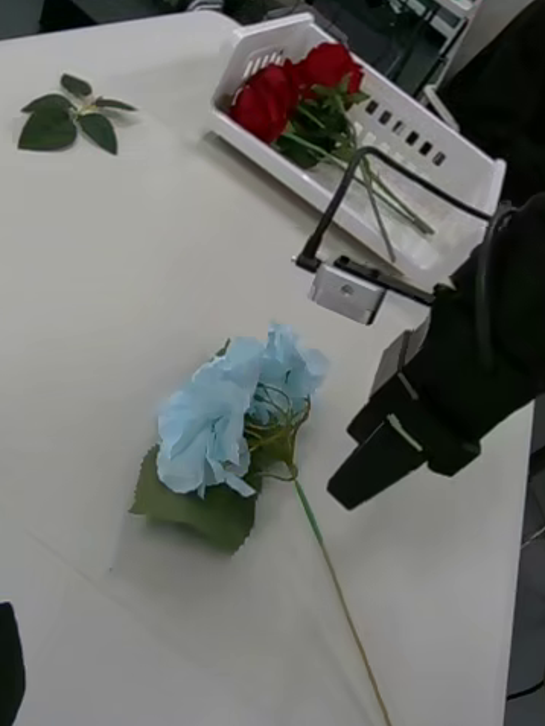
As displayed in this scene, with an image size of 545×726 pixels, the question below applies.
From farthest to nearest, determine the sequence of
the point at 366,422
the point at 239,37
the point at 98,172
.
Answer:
the point at 239,37 > the point at 98,172 > the point at 366,422

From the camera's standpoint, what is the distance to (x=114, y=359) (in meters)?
0.453

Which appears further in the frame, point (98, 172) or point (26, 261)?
point (98, 172)

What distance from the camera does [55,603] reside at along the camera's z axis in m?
0.337

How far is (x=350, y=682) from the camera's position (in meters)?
0.390

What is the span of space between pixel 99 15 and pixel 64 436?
2.129m

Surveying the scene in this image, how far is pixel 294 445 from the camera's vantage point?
48.6 cm

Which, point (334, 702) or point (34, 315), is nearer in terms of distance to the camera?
point (334, 702)

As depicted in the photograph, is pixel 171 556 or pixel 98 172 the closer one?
pixel 171 556

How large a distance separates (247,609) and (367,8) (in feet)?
13.216

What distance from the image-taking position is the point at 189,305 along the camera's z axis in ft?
1.729

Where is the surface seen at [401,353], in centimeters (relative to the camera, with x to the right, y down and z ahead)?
(7.6, -0.6, 35.2)

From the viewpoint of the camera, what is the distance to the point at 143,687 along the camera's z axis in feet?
1.093

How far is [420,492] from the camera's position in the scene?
0.523m

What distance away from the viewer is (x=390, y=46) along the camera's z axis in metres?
3.621

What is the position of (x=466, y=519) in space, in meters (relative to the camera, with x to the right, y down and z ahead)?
(0.171, 0.138, 0.530)

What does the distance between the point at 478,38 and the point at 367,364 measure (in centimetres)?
129.4

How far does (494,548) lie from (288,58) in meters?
0.629

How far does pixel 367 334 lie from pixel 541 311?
33.7 cm

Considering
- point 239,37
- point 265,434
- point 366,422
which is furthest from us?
point 239,37

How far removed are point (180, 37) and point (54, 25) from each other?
1621 millimetres

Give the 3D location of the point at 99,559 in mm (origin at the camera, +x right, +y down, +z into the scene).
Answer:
(-102, 115, 362)

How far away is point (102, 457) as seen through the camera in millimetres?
402
